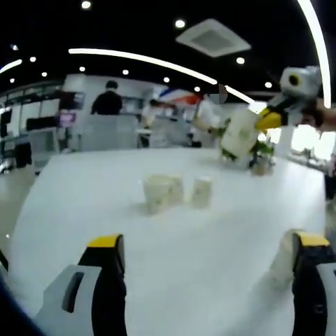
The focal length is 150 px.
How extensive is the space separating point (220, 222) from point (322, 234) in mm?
324

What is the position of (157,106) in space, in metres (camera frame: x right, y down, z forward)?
(-0.435, -2.112, 4.915)

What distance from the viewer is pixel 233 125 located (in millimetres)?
237

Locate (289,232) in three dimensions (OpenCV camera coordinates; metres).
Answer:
(0.174, 0.098, 0.152)

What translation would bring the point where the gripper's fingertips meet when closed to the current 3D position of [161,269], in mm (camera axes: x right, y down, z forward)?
(-47, 109, 83)

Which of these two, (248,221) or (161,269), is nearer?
(161,269)

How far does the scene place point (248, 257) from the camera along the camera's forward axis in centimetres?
21.5

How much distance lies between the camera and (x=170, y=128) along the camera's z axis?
282.6cm

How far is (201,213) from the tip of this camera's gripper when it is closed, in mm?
271

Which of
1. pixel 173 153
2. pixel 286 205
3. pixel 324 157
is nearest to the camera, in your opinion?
pixel 286 205

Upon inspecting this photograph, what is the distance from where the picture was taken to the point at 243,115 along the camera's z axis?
0.223 meters

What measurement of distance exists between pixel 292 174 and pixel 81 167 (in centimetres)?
138.0

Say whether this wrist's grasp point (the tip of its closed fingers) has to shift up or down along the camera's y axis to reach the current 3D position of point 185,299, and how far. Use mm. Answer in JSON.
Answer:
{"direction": "down", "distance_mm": 129}

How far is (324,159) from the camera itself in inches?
79.17

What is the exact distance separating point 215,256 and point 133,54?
3.946 meters

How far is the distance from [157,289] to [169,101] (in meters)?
5.552

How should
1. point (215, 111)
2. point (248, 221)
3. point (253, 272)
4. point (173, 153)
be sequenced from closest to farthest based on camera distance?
point (253, 272) → point (248, 221) → point (173, 153) → point (215, 111)

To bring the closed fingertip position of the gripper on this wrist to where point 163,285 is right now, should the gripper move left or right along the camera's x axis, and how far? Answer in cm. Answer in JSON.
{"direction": "left", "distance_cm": 4.7}

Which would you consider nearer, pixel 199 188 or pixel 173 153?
pixel 199 188

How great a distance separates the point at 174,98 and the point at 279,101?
546.1 cm

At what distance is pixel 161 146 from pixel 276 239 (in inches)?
104.63

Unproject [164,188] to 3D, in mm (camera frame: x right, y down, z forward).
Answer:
(-9, 47, 339)

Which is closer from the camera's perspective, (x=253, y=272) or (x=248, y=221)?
(x=253, y=272)

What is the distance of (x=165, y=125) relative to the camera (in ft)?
9.211

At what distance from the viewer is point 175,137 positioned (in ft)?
9.218

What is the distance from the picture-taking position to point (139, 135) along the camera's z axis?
290.2 centimetres

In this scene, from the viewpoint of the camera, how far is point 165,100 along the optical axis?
5030mm
